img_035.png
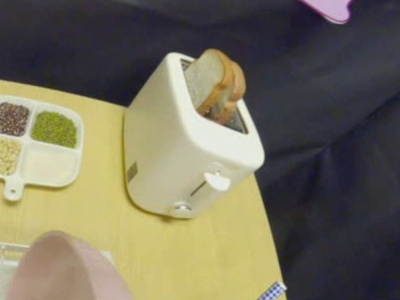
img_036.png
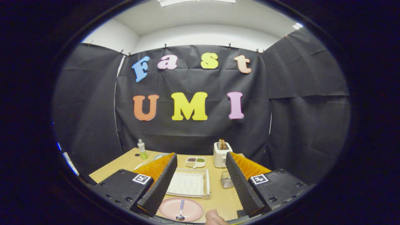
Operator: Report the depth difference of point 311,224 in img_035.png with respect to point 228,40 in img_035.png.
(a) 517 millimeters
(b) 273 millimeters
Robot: b
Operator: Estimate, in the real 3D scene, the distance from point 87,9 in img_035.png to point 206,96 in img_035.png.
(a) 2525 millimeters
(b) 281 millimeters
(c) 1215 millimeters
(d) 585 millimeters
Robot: b
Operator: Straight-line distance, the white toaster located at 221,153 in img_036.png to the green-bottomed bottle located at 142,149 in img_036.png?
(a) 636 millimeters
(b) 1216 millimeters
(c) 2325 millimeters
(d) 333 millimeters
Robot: a
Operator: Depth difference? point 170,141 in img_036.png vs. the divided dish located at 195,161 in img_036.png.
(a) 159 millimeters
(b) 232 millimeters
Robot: b
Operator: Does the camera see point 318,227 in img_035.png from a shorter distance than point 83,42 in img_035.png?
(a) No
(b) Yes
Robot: a
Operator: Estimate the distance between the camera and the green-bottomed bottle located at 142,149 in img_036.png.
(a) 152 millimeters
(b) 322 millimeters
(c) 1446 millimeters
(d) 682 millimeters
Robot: d
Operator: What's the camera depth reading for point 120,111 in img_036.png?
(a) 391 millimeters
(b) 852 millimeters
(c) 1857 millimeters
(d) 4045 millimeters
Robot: b
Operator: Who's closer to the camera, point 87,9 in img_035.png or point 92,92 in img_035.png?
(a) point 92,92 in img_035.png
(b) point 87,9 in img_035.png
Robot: b
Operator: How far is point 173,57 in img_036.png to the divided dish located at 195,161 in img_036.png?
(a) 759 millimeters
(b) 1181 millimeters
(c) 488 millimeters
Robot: b
